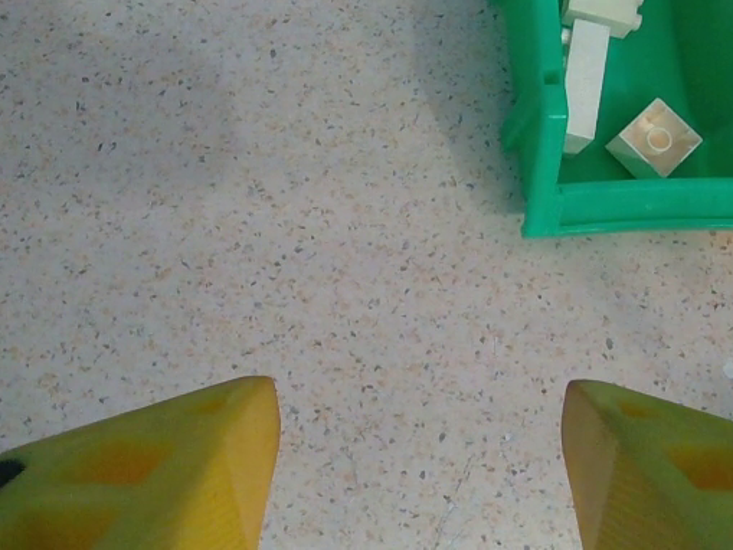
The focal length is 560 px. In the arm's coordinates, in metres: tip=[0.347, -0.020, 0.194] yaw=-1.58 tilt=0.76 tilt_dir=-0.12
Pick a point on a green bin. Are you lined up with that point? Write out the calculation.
Green bin: at (642, 206)
Spot straight below the gripper: (382, 382)
Gap right in the picture ≈ 0.118 m
Gap up in the picture ≈ 0.080 m
Picture right, in the arm's axes = (cos(yaw), sin(yaw)) = (cos(-1.58), sin(-1.58)) = (-0.009, -1.000)
Picture up, in the arm's axes = (-sin(yaw), cos(yaw)) = (1.000, -0.009)
Move = gap right × picture right + gap up × picture up = 0.118 × (-0.009, -1.000) + 0.080 × (1.000, -0.009) = (0.079, -0.119) m
New position = tip + move = (0.347, -0.020) + (0.079, -0.119) = (0.426, -0.139) m
Length of the move = √(0.079² + (-0.119)²) = 0.143 m
Lined up (within 0.02 m)? 0.143 ≥ 0.02, so no
